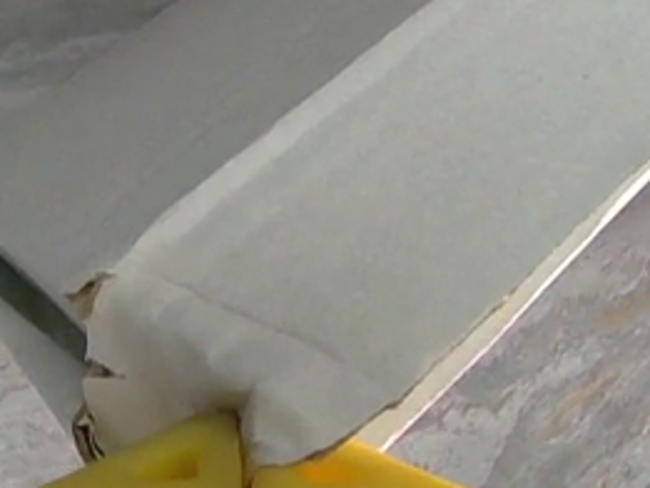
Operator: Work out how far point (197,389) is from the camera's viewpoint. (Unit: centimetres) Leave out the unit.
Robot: 9.0
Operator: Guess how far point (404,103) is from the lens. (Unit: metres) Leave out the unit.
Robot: 0.104
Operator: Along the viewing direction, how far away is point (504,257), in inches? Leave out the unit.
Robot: 3.8
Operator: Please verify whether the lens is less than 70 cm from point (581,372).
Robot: Yep.
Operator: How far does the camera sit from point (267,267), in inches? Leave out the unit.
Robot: 3.7
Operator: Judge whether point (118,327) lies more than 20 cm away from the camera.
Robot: Nope.
